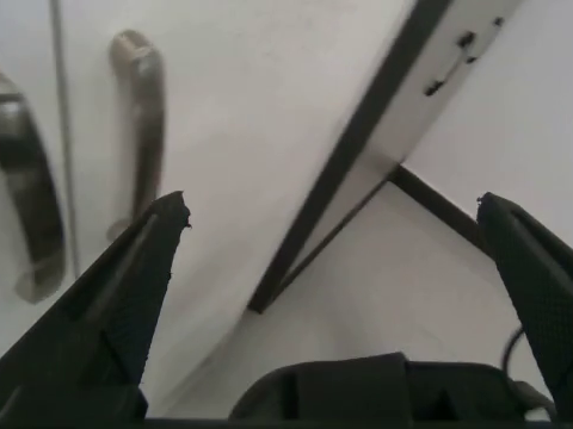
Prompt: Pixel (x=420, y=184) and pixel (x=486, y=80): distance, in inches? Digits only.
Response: 12.4

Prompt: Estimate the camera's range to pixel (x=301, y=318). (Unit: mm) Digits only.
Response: 806

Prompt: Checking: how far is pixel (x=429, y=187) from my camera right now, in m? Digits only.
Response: 1.060

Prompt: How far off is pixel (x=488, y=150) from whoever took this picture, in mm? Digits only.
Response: 931

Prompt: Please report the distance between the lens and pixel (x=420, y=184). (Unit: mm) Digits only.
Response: 1068

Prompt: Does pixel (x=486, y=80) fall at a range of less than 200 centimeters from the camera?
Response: Yes

